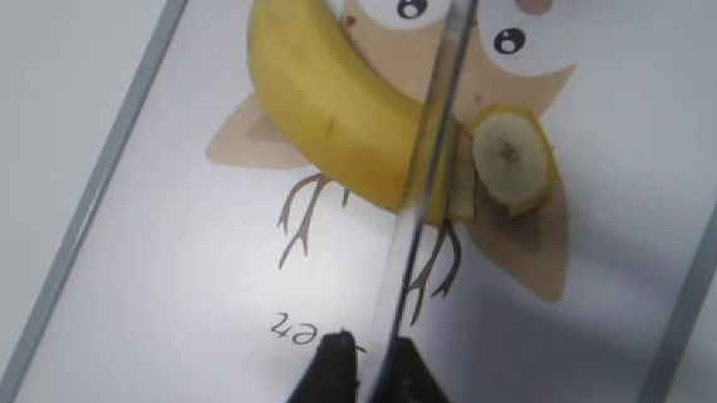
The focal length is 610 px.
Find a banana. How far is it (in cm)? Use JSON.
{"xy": [511, 152], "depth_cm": 20.4}
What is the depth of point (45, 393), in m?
0.219
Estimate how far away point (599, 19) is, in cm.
20.4
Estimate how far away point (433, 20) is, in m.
0.208
